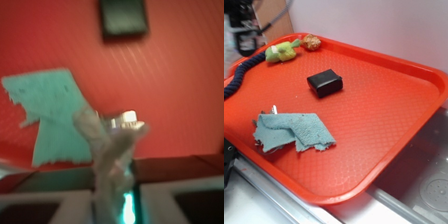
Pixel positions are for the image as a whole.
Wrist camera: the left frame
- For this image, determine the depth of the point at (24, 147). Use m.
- It's 0.186 m away.
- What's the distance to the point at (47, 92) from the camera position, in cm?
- Depth: 17.6 cm.
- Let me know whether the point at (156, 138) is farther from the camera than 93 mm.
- Yes
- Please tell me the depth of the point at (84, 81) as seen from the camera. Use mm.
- Its depth is about 178 mm.
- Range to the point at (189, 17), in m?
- It's roughly 0.166 m from the lens.
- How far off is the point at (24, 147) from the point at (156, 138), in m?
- The distance is about 0.141 m.
